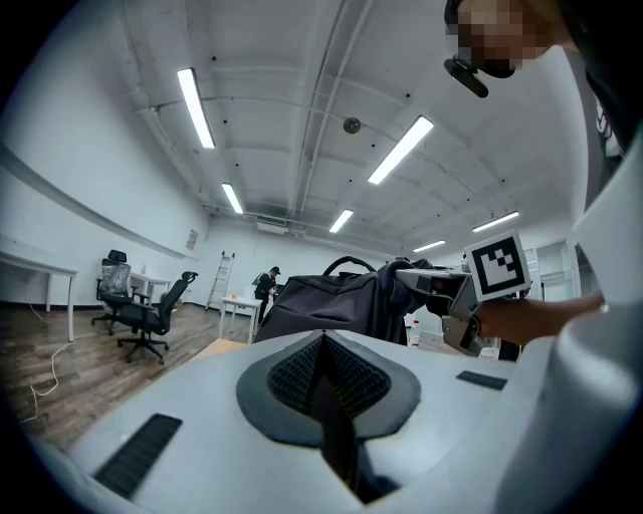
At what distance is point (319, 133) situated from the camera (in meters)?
2.04

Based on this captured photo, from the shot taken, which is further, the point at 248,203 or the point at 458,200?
the point at 248,203

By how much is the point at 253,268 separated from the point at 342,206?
10.773 feet

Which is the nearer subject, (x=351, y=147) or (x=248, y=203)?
(x=351, y=147)

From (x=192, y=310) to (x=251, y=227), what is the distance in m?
3.12

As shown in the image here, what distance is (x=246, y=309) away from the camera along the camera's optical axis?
4.26m

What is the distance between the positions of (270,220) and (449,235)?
628.8 cm

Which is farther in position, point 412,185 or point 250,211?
point 250,211

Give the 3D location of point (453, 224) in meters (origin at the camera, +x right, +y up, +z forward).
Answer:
(4.577, 1.116, 4.278)

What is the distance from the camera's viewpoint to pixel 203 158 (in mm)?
2403

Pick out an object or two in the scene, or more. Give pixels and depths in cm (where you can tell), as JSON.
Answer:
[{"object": "backpack", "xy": [323, 307]}, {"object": "cloth", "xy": [402, 292], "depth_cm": 24.1}]

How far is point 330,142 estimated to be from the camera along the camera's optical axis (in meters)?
2.36

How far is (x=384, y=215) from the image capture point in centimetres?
452.0

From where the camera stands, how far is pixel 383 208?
4.19m

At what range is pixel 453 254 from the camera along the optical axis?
14.320 ft

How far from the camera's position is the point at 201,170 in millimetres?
2725

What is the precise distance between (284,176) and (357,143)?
1.73 m

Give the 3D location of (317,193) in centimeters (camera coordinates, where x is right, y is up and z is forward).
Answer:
(-10.9, 168.6, 388.1)
